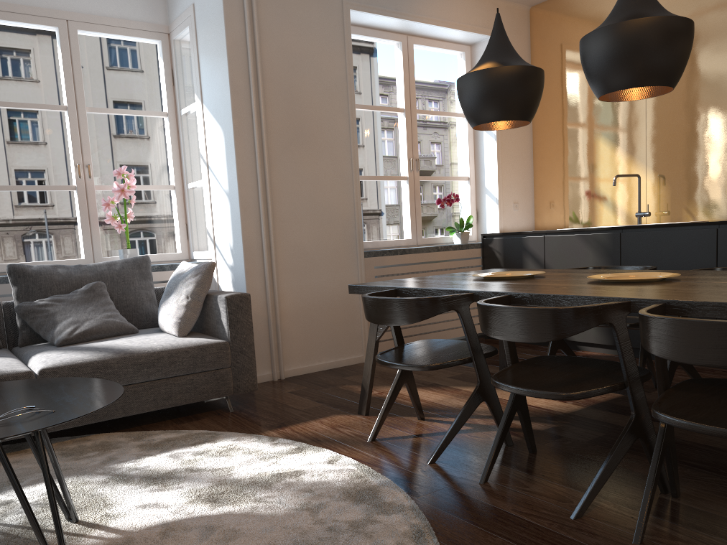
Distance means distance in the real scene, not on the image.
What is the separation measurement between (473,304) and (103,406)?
12.6ft

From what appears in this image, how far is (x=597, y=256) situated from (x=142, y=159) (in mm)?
51823

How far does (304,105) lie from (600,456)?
2.96m

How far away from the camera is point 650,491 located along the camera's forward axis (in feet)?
6.03

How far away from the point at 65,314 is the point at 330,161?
199 centimetres

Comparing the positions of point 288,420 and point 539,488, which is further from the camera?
point 288,420

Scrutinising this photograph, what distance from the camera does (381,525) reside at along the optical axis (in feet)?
6.42

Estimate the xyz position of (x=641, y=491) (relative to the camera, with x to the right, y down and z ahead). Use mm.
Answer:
(951, 747, 2122)

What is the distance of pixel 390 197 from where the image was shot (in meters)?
58.8

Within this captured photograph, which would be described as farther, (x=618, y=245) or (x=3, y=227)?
(x=3, y=227)

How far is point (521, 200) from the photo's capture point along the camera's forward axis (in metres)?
5.63

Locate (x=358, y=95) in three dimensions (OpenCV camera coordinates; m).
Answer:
(-0.38, -14.21, 52.48)

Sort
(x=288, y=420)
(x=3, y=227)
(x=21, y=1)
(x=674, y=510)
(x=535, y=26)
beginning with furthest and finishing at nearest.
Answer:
(x=3, y=227) > (x=535, y=26) > (x=21, y=1) > (x=288, y=420) > (x=674, y=510)

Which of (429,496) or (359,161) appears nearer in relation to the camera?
(429,496)

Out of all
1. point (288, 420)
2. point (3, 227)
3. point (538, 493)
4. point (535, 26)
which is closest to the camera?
point (538, 493)

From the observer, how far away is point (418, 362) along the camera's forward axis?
2614mm

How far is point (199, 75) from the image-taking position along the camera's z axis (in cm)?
441

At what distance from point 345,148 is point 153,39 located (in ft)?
5.30

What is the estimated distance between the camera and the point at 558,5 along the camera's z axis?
540cm

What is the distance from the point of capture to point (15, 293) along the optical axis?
363 centimetres

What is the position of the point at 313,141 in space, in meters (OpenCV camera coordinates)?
(-0.34, -0.89, 4.40)

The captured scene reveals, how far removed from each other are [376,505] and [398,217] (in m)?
57.2

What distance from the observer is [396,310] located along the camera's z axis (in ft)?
8.30
